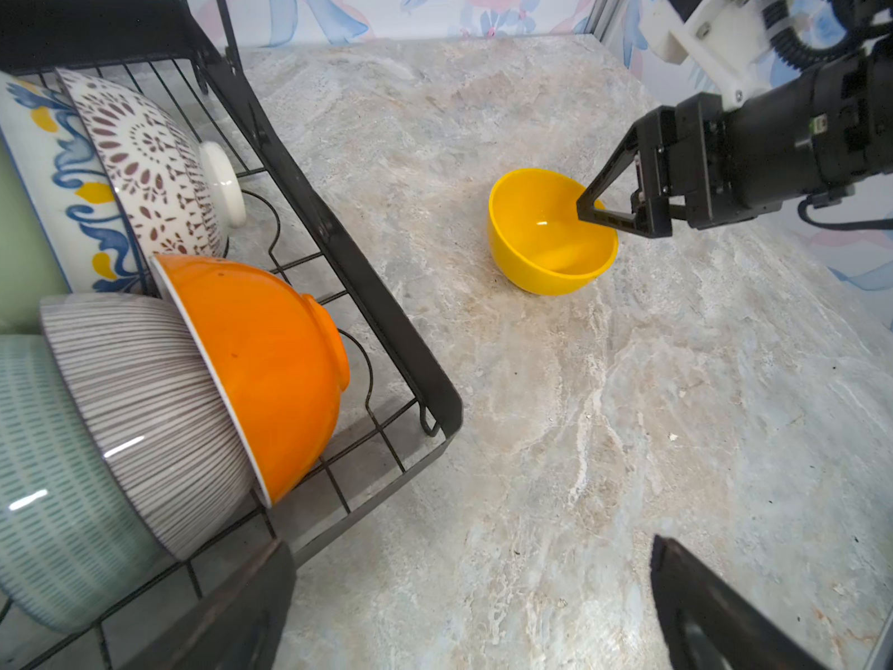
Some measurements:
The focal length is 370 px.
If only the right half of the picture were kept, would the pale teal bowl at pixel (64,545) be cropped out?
yes
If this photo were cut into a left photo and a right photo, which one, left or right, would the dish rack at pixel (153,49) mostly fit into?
left
